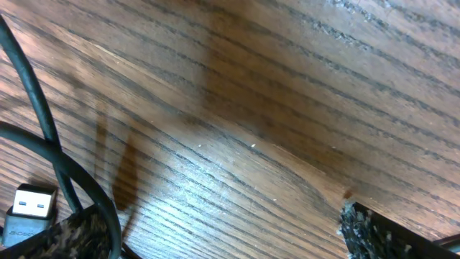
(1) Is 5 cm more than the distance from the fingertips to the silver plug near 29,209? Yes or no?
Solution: no
